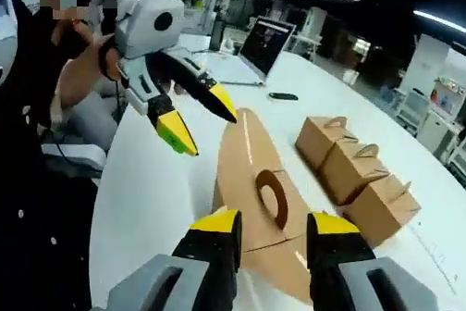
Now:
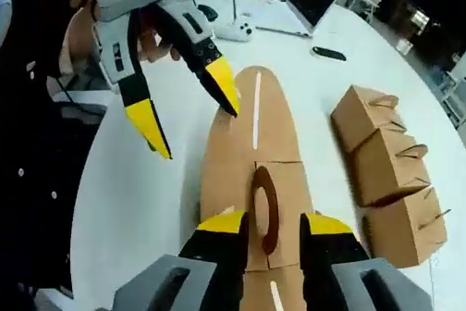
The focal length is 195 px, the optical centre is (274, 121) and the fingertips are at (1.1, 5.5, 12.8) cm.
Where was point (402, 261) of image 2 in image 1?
[385, 229]
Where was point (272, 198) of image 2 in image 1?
[278, 189]
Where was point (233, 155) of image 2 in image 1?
[237, 167]
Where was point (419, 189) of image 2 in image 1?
[380, 177]
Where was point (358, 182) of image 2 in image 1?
[330, 188]
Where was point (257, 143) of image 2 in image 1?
[255, 160]
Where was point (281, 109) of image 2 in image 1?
[263, 135]
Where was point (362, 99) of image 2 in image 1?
[318, 125]
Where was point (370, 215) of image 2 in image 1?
[347, 208]
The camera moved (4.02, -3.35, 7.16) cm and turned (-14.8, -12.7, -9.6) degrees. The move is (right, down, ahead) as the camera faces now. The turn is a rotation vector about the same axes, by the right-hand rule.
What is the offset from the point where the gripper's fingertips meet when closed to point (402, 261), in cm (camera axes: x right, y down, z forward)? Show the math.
Same point in image 1: (385, 229)
Lens distortion: too large to triangulate
Depth by eye ≈ 15.5 cm
Right of the camera ≈ 16.1 cm
Down from the camera ≈ 17.5 cm
From the fingertips = (right, down, depth) - fingertips = (16.1, 17.5, 15.5) - (1.1, 5.5, 12.8) = (15.0, 12.0, 2.7) cm
Would closing now pinch that exact spot? no
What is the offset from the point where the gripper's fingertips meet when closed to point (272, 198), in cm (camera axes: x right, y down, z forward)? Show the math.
Same point in image 1: (278, 189)
Lens distortion: small
Corrected for the turn = (278, 189) rotated by (14.8, 12.7, 9.6) degrees = (314, 140)
Shift in y = 140 - 198 = -58 px
Pixels from centre = 140 - 121 = 19 px
Depth = (focal length · move down - pixels from centre · move ahead) / shift = (195 · (-3.35) - 19 · 7.16) / (-58) = (-653.25 - 136.04) / (-58) = -789.29 / (-58) = 13.6 cm
Right of the camera ≈ -0.1 cm
Down from the camera ≈ 5.7 cm
From the fingertips = (right, down, depth) - fingertips = (-0.1, 5.7, 13.6) - (1.1, 5.5, 12.8) = (-1.2, 0.2, 0.8) cm
Would closing now pinch that exact spot? maybe
